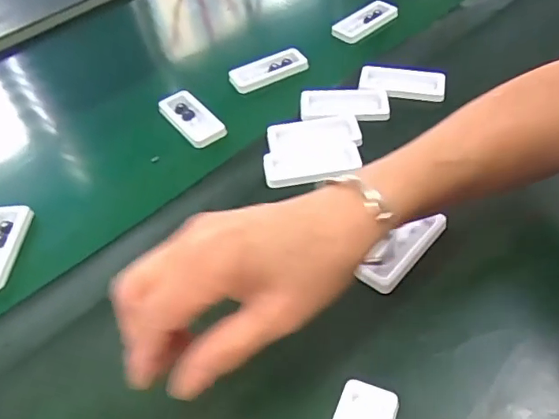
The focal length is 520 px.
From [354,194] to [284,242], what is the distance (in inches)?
1.84

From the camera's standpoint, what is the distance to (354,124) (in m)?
0.51

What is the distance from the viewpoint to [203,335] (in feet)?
0.81

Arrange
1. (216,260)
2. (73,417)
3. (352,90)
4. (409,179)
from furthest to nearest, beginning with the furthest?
1. (352,90)
2. (73,417)
3. (409,179)
4. (216,260)

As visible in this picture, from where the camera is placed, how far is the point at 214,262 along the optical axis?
0.757ft

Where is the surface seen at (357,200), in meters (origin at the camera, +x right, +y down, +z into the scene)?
(0.040, -0.004, 0.259)

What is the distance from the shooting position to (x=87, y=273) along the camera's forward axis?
0.44 meters

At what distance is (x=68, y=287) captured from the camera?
17.05 inches

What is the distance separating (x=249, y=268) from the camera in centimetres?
23.1

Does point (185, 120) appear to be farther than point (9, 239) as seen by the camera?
Yes

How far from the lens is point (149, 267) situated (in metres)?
0.24

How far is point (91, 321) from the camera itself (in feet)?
1.39

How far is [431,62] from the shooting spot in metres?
0.69

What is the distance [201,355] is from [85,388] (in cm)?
19.7

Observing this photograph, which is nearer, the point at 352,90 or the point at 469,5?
the point at 352,90

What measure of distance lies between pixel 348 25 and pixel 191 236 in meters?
0.48

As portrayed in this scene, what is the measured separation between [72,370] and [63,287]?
0.221 feet

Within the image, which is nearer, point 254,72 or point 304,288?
point 304,288

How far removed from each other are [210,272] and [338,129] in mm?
305

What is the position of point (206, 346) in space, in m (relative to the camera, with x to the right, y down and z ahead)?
(-0.033, 0.065, 0.247)

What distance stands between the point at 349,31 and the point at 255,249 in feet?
1.60

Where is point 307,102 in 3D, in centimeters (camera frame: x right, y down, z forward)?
(3.1, -10.7, 52.8)

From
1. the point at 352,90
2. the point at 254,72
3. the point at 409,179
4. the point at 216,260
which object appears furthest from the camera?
the point at 254,72
